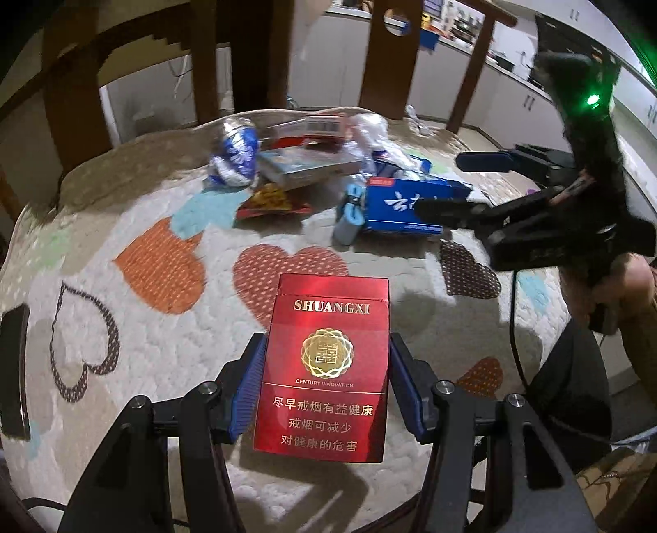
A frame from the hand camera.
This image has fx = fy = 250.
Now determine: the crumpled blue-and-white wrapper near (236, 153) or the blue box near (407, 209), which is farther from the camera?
The crumpled blue-and-white wrapper
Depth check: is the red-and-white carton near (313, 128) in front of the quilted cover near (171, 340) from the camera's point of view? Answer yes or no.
No
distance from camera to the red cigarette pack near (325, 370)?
10.4 cm
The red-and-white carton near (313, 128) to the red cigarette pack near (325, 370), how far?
20.7 cm
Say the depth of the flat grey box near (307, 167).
19.2 cm
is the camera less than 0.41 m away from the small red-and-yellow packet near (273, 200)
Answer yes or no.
Yes
